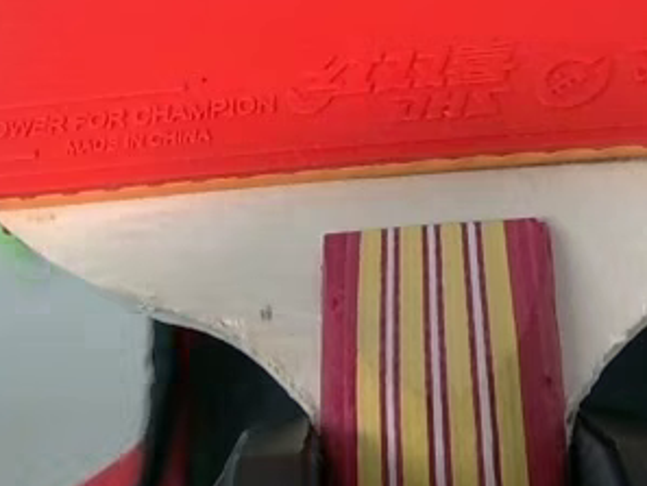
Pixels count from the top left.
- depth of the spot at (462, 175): 4.0in
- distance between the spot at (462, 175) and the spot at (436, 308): 0.8in
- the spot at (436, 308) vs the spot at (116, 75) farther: the spot at (116, 75)
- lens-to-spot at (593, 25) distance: 4.1in
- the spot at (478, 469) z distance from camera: 3.0in
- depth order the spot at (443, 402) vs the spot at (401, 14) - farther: the spot at (401, 14)
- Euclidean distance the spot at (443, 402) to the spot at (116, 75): 2.5in
